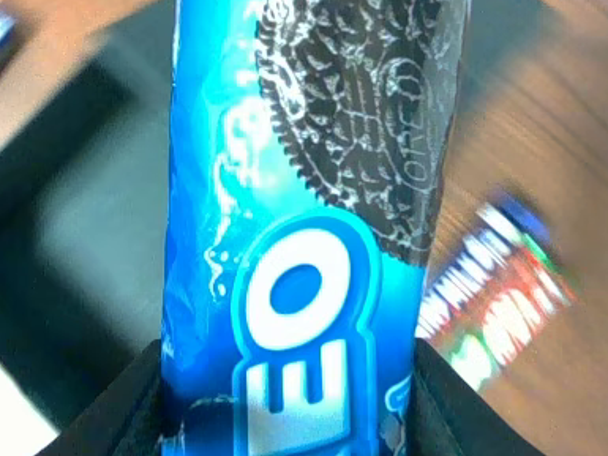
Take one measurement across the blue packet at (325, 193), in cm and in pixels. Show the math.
Physical span ≈ 3.7 cm
Opposite edges: (171, 184), (439, 200)
Span in the image = √((439 − 171)² + (200 − 184)²) = 268 px
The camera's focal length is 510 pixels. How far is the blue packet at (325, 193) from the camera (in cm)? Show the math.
Distance from the camera = focal length × physical span / span in the image = 510 × 3.7 / 268 = 7.0 cm
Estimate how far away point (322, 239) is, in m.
0.07
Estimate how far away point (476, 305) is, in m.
0.34
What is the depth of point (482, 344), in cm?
33.4
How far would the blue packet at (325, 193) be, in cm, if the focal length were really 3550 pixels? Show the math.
Distance from the camera = focal length × physical span / span in the image = 3550 × 3.7 / 268 = 49.0 cm
